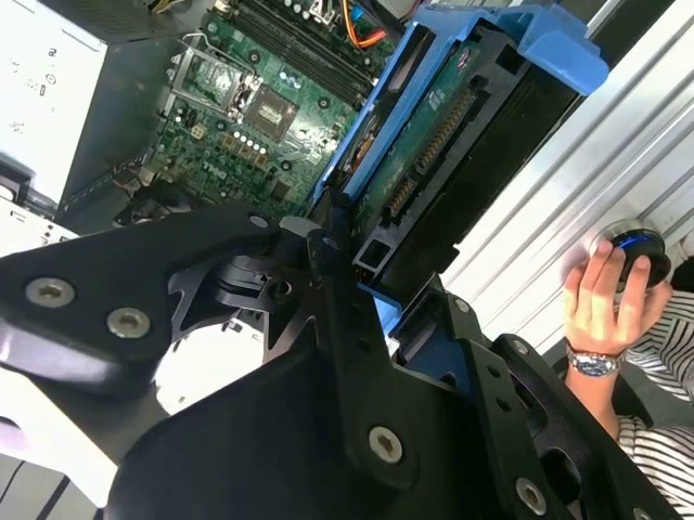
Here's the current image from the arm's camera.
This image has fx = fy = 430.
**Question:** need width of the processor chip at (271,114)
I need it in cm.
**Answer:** 4.1 cm

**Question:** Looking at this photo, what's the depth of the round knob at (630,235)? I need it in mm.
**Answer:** 455 mm

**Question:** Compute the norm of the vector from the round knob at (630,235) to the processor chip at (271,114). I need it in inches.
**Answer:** 15.6 in

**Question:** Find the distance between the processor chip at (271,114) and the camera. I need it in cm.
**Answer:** 41.7 cm

